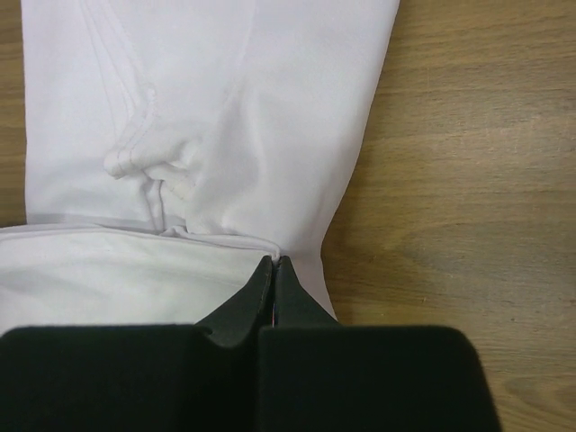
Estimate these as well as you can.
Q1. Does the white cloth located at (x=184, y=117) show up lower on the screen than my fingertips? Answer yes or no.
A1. no

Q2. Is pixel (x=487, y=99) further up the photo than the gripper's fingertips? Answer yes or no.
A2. yes

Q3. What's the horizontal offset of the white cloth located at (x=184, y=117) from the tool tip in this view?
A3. 2.0 in left

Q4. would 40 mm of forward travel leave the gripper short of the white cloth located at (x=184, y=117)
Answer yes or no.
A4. yes

